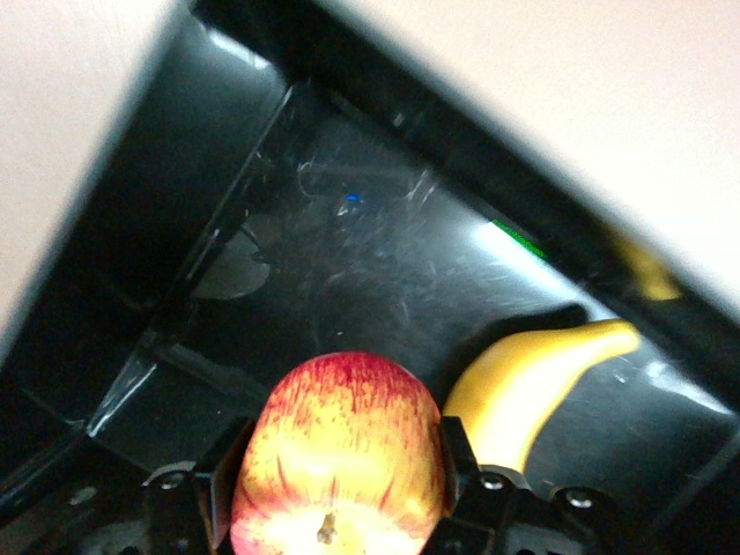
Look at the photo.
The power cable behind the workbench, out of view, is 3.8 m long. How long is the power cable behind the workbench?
3.8 m
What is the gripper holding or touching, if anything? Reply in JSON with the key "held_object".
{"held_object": "apple"}
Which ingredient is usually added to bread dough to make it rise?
Yeast
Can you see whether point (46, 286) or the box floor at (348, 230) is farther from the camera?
box floor at (348, 230)
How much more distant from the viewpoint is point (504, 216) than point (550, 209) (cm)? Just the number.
6
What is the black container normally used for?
Holding or storing things
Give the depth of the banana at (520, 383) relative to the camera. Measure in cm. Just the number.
20
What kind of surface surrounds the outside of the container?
A plain, pale surface
